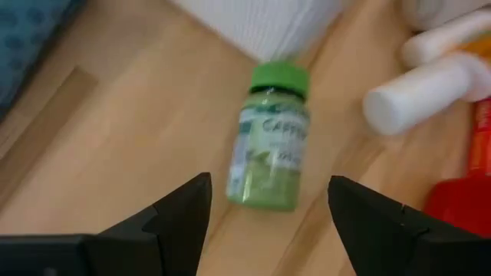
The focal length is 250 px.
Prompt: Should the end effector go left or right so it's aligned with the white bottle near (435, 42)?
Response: right

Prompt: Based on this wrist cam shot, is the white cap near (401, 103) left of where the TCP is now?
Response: no

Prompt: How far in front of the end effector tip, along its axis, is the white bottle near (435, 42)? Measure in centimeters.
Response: 13.6 centimeters

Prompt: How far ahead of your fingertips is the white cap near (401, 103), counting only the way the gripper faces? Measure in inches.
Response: 4.0 inches

